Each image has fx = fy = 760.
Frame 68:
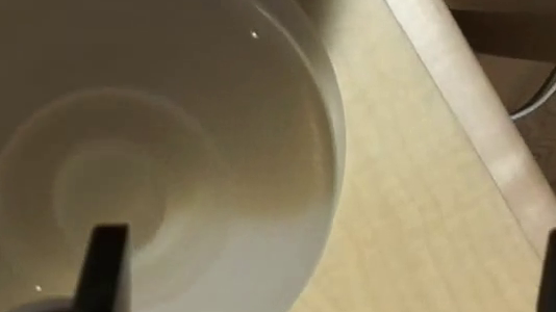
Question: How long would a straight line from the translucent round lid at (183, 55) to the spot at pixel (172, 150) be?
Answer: 3.6 cm

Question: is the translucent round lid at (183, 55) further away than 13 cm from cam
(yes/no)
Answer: Yes

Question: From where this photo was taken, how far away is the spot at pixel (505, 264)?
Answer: 38.6 cm

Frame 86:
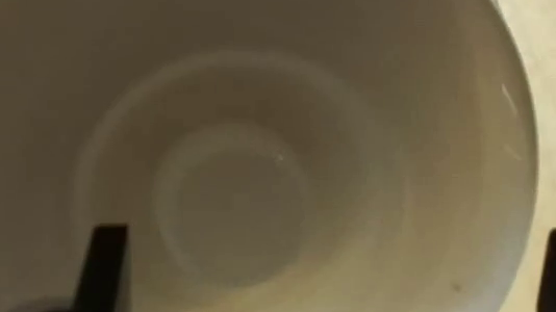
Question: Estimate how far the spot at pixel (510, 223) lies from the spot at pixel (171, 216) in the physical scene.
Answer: 9.3 cm

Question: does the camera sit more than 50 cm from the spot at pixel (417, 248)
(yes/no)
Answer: No

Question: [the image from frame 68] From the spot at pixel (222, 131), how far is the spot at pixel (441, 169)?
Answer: 12.1 cm

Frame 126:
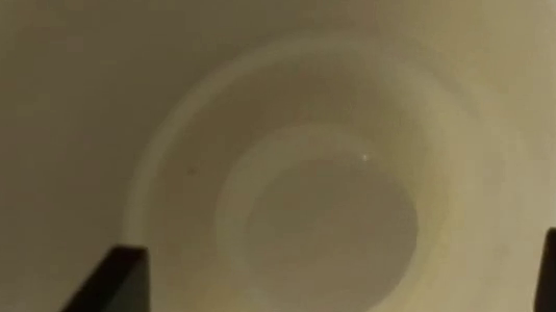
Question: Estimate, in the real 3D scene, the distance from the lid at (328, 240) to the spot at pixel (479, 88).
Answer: 5.7 cm

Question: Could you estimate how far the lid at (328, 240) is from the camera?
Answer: 21.5 cm

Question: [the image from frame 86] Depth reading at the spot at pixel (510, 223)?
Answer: 21.9 cm

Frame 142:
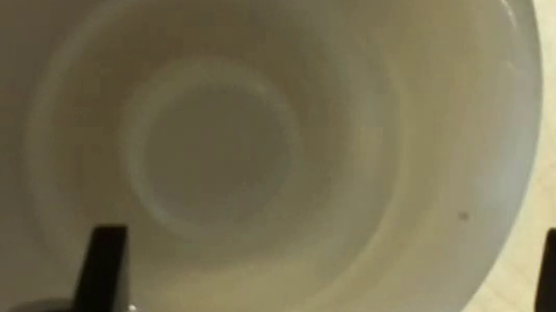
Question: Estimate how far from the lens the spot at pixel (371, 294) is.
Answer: 22.2 cm

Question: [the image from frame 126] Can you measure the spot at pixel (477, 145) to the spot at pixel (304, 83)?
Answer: 5.0 cm

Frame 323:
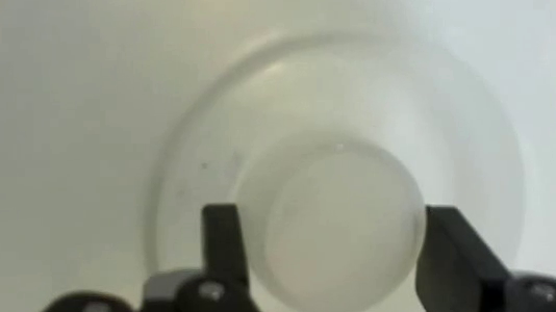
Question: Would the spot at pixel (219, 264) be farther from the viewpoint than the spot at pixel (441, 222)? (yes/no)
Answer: No

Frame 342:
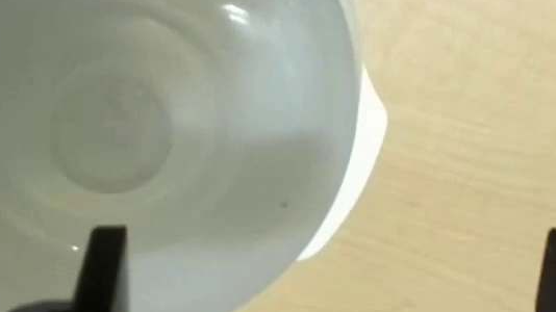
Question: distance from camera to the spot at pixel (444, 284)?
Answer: 47.0 cm

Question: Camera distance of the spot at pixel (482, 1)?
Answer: 41.6 cm

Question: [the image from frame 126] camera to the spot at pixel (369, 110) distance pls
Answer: 21.0 cm

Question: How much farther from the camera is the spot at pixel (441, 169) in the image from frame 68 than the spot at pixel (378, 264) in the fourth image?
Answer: 14.0 cm

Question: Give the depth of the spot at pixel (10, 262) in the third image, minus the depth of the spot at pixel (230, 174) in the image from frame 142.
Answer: -3.4 cm

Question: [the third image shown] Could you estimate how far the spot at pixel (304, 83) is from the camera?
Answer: 20.5 cm

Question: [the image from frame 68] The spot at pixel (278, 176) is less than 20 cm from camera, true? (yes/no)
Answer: No

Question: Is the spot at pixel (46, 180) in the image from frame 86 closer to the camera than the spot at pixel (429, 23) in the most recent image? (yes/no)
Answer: Yes

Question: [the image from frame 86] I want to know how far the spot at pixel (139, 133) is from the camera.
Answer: 20.6 cm

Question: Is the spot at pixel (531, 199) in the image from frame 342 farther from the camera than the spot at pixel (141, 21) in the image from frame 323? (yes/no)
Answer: Yes

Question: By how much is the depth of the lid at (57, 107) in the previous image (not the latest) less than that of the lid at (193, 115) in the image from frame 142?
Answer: 5.5 cm

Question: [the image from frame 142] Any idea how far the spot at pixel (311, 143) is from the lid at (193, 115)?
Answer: 3.6 cm

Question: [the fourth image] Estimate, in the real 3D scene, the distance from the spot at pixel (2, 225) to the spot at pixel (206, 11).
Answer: 8.2 cm

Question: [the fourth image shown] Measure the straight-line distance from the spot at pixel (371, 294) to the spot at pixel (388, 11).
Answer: 7.9 cm

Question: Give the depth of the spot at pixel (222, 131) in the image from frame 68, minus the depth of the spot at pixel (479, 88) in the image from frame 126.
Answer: 8.2 cm

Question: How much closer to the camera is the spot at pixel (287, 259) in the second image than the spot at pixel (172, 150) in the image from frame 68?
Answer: 7.2 cm

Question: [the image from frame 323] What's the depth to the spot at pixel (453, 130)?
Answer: 18.7 cm

